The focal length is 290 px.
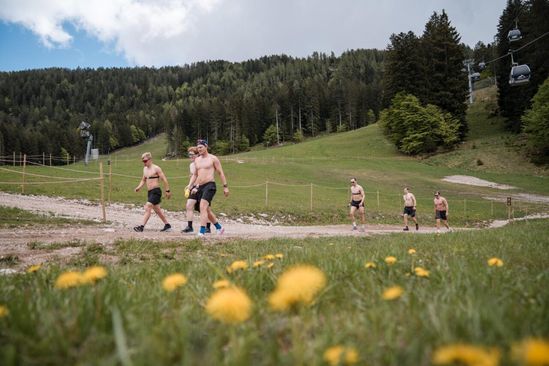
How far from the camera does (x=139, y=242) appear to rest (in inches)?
209

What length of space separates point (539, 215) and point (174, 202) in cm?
2813

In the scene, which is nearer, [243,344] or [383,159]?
[243,344]

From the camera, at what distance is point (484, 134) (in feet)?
178

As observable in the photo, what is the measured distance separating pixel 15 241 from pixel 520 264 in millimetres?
7290

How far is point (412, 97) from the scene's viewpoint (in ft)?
184

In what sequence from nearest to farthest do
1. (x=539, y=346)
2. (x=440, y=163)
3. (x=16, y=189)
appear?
1. (x=539, y=346)
2. (x=16, y=189)
3. (x=440, y=163)

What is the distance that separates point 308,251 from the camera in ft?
12.0

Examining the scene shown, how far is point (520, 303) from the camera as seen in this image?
1.33 meters

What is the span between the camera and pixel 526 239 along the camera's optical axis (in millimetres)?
4547

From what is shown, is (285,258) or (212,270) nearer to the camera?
(212,270)

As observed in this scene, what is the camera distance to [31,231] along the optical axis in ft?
25.2

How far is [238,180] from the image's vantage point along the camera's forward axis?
31.9 m

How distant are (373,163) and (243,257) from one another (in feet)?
168

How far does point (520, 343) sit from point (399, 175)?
145 ft

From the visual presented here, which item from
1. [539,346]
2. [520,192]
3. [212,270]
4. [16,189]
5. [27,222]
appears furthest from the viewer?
[520,192]

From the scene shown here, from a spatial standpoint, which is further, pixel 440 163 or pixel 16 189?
pixel 440 163

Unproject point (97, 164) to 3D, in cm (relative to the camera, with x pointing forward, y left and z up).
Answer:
(4891, 2965, 302)

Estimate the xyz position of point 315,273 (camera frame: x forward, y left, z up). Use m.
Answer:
(1.10, -0.16, -0.34)

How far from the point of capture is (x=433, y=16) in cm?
6116

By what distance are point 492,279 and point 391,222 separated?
18023 millimetres

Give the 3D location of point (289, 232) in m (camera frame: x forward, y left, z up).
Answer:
(10.49, -0.55, -1.77)

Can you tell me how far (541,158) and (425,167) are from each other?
14.3m
